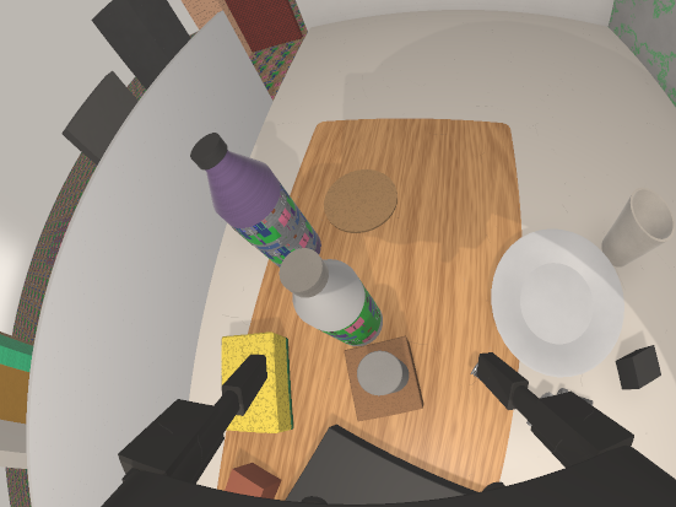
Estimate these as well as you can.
What advance is still needed to bring the fingertips level with the box at (390,402)?
10.5 cm along the approach axis.
How far should I advance the hand so its fingertips are level with the cylinder at (382,373)?
Something like 5.7 cm.
Estimate the sideways and vertical offset of the bottle at (330,297) from the gripper's line of sight.
It needs 2.5 cm left and 2.1 cm up.
What up/down adjustment of the end effector, in its own frame, centers it on the sponge at (275,390)?
Target offset 9.2 cm down.
Please identify which of the bottle at (253,200) and the coaster at (361,200) is closest to the gripper fingertips.
The bottle is closer.
